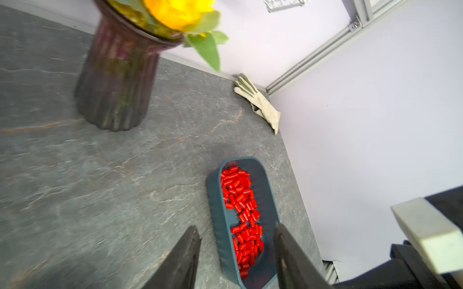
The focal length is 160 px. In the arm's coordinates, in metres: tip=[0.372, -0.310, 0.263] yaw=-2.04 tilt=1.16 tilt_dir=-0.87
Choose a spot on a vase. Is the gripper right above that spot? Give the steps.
Vase: pixel (112, 82)
Where the gripper would land: (129, 241)
Error right in the picture ≈ -0.093 m
Error up in the picture ≈ 0.169 m
Picture right, in the arm's axes = (cos(yaw), sin(yaw)) = (cos(-2.04), sin(-2.04)) = (-0.452, -0.892)
Picture up, in the arm's axes = (-sin(yaw), cos(yaw)) = (0.892, -0.452)
Move = error right × picture right + error up × picture up = -0.093 × (-0.452, -0.892) + 0.169 × (0.892, -0.452) = (0.193, 0.007) m
Goal = tip + move = (0.372, -0.310) + (0.193, 0.007) = (0.565, -0.303) m
Distance to move = √(0.193² + 0.007²) = 0.193 m
Lined up (within 0.02 m)? 0.193 ≥ 0.02, so no
